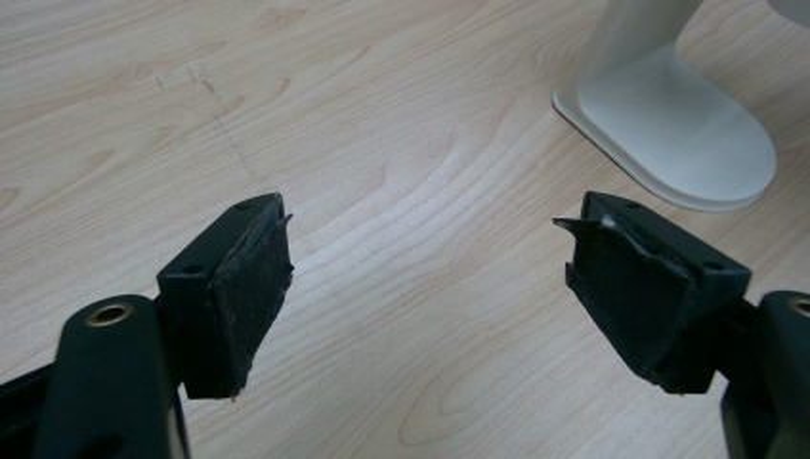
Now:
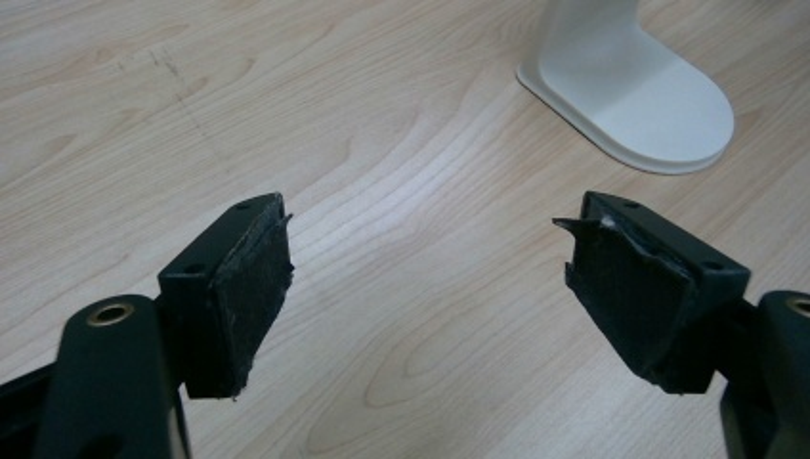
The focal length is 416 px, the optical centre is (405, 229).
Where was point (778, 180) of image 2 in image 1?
out of view
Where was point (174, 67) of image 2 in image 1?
[211, 85]
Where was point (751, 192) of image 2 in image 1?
[795, 232]
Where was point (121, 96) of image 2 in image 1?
[158, 113]
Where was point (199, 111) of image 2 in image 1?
[235, 131]
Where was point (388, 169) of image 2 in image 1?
[424, 196]
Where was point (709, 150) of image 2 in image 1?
[752, 187]
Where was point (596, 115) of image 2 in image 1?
[633, 147]
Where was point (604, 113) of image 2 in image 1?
[643, 146]
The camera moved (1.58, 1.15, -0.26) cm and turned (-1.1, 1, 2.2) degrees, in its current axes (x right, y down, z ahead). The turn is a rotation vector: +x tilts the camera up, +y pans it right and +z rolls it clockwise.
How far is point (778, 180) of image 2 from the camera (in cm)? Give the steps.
Same point in image 1: out of view, so can't triangulate
Estimated depth ≈ 25.9 cm
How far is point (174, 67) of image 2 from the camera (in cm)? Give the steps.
Same point in image 1: (211, 85)
Lens distortion: small
Without the rotation = (211, 85) rotated by (1.1, -1, -2.2) degrees = (195, 83)
Parallax in x = 195 - 174 = 21 px
Pixels from centre = 195 - 405 = -210 px
Depth = (focal length · move right - pixels from centre · move ahead) / parallax = (416 · 1.58 - (-210) · (-0.26)) / 21 = (657.28 - 54.6) / 21 = 602.68 / 21 = 28.7 cm
